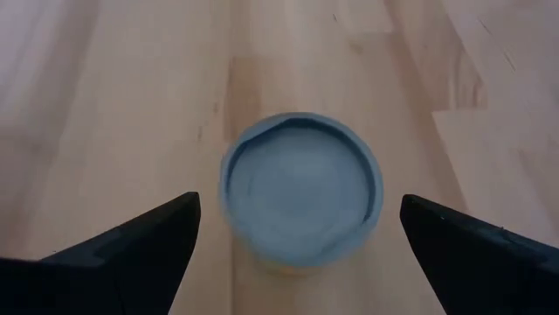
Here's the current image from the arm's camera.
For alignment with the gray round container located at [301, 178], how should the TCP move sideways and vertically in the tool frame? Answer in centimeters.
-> 0.1 centimeters left, 0.6 centimeters up.
